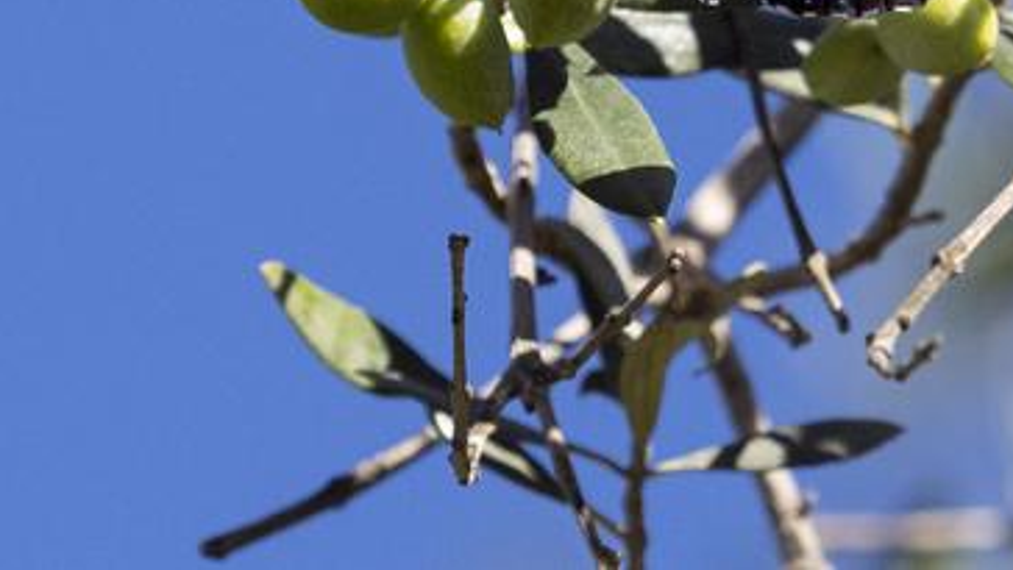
Operator: Find the depth of the green olive @ <460, 54>.
Robot: Estimated at 35.4 cm.
Operator: Distance of the olive fruit cluster @ <460, 9> from the lens?
Robot: I'd estimate 35.5 cm.
Operator: How far is point <964, 18> from me, looking through this camera?
Robot: Roughly 36.7 cm.
Operator: depth from camera for point <460, 82>
Robot: It's roughly 35.6 cm from the lens.
